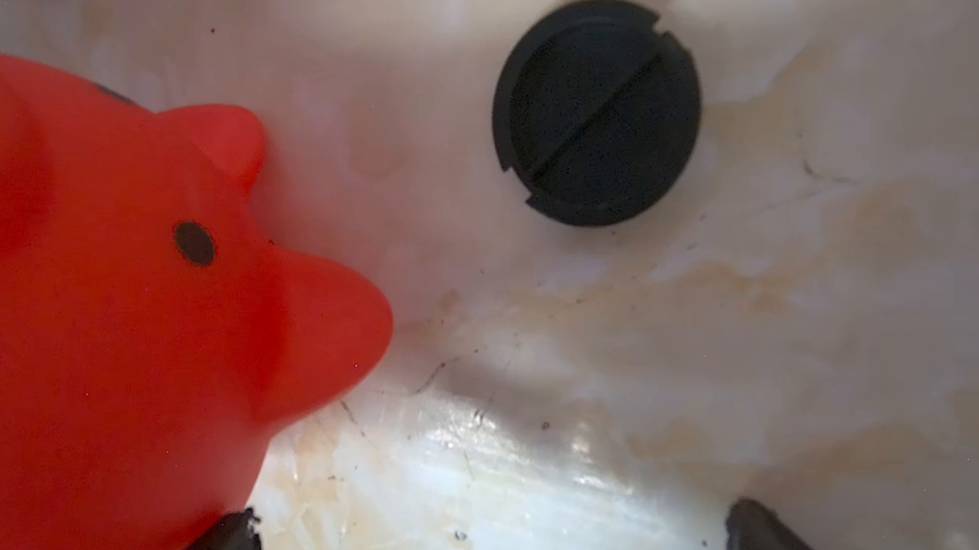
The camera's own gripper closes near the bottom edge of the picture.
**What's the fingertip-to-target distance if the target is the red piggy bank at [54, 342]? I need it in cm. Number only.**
7.5

